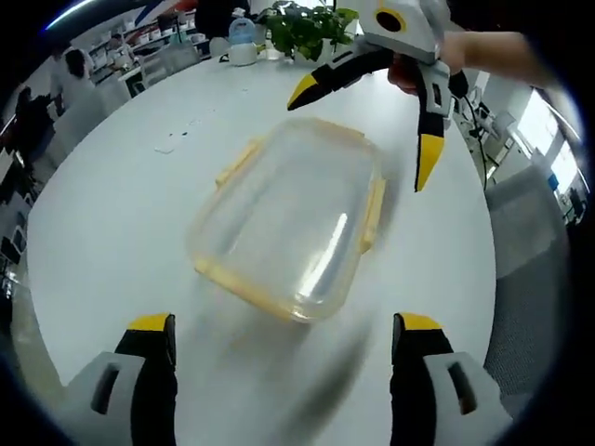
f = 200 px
### Need the closer of the point at column 375, row 260 and the point at column 277, row 344 to the camera.
the point at column 277, row 344

### Need the closer of the point at column 355, row 233 and the point at column 171, row 106 to the camera.
the point at column 355, row 233

### Need the closer of the point at column 337, row 346 and the point at column 164, row 245 to the camera.
the point at column 337, row 346

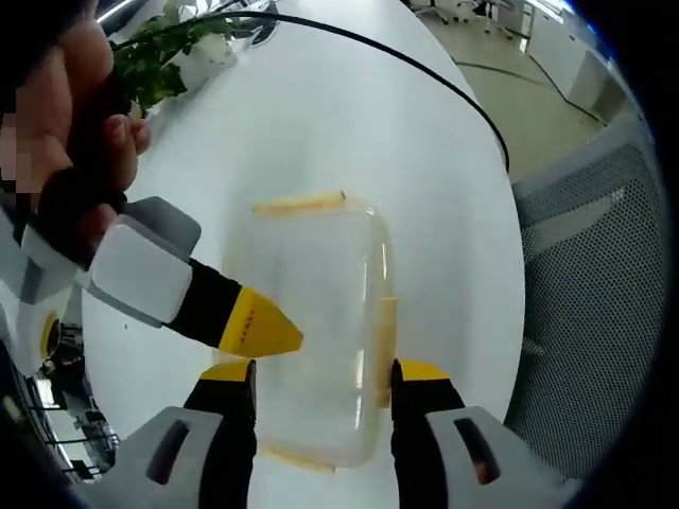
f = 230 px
### Need the closer of the point at column 367, row 396 and the smooth white tabletop seen at column 350, row 118 to the camera.
the point at column 367, row 396

### Need the closer of the point at column 216, row 134 and the point at column 470, row 330 to the camera.
the point at column 470, row 330

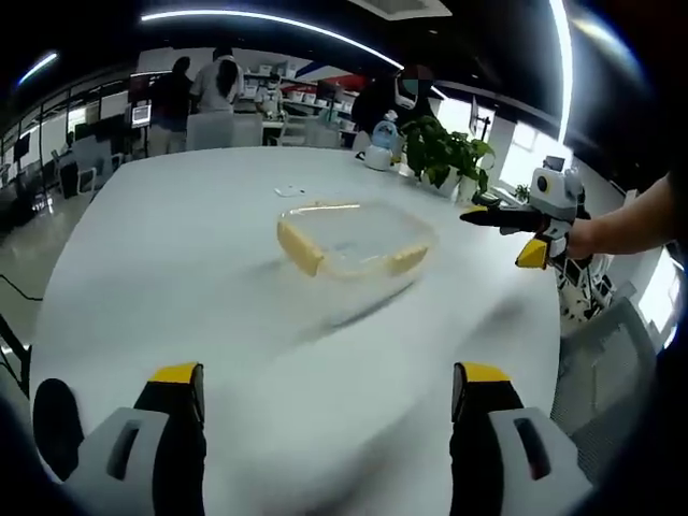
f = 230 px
### Need the closer of the potted plant seen at column 443, row 154 and the point at column 502, row 145 to the camera.
the potted plant seen at column 443, row 154

### Need the closer of the point at column 424, row 427 and the point at column 296, row 170 to the camera.
the point at column 424, row 427

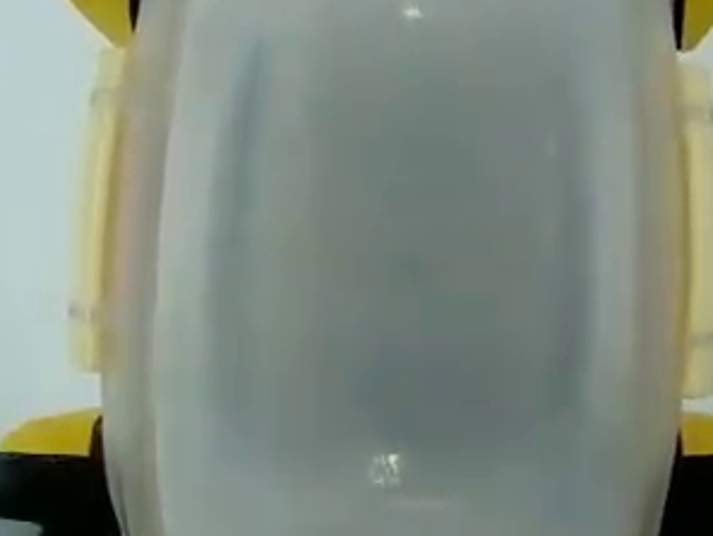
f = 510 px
### Need the closer of the point at column 66, row 441 and the point at column 27, row 328 to the camera.
the point at column 66, row 441

### Need the closer of the point at column 94, row 8 and the point at column 1, row 234 to the camera.
the point at column 94, row 8

